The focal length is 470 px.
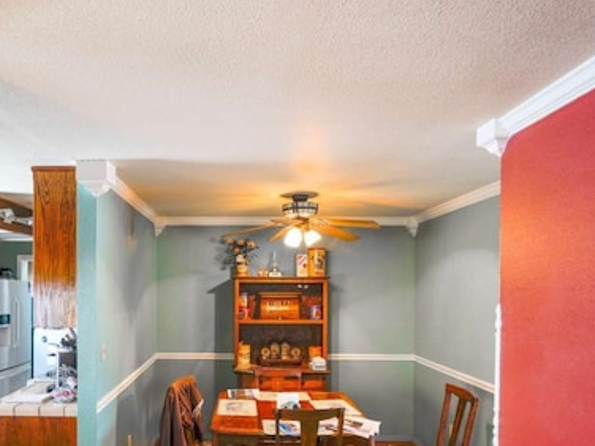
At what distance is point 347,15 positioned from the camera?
1277 mm

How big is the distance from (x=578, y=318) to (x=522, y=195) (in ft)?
1.80

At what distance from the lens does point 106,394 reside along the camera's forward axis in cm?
283

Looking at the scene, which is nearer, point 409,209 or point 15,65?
point 15,65

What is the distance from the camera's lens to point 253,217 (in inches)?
202

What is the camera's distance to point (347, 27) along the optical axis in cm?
134

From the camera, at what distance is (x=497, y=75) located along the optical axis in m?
1.72

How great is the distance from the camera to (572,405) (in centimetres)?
165

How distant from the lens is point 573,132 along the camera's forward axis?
5.74ft

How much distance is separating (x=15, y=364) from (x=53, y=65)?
463 cm

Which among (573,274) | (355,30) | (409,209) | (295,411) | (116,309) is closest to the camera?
(355,30)

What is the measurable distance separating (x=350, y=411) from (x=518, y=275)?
6.13 ft

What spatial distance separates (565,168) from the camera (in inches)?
69.6

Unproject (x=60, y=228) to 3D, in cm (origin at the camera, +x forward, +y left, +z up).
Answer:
(292, 157, -3)

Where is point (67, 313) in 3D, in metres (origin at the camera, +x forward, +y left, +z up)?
(2.90, 1.53, -0.60)

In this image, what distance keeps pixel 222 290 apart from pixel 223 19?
13.4ft

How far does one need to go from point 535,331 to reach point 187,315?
12.4 feet

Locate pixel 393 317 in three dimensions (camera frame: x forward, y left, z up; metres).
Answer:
(5.25, -1.00, -1.03)

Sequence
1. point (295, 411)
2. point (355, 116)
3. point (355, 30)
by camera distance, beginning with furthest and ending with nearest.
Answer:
1. point (295, 411)
2. point (355, 116)
3. point (355, 30)

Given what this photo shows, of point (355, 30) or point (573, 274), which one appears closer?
point (355, 30)

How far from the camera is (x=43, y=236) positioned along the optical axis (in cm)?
291

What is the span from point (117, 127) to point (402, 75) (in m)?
1.24

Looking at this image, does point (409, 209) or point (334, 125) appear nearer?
point (334, 125)
